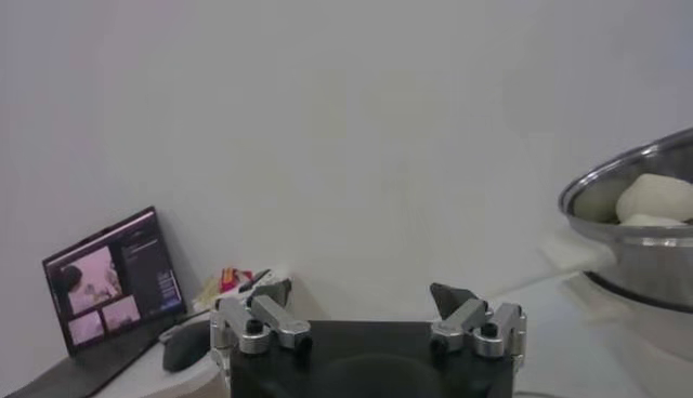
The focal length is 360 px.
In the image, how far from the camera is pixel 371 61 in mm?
658

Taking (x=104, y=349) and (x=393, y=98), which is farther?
(x=104, y=349)

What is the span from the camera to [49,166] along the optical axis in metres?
0.83

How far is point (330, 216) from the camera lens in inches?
28.51

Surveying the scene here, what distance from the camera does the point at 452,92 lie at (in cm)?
64.2

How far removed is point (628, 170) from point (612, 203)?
1.79 inches

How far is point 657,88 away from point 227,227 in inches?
32.74

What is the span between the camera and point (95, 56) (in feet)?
2.51

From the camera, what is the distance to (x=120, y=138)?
78.6cm

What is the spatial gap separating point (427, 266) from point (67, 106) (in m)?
0.87

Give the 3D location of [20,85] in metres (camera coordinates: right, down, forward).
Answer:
(-0.752, -0.262, 0.809)

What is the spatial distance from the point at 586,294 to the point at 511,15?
0.47m

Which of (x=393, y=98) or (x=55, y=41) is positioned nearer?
(x=393, y=98)

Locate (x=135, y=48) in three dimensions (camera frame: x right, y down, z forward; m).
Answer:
(-0.448, -0.322, 0.745)

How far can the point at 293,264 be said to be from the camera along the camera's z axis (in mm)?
756

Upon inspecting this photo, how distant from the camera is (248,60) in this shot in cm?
70.2

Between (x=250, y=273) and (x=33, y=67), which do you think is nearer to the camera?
(x=250, y=273)
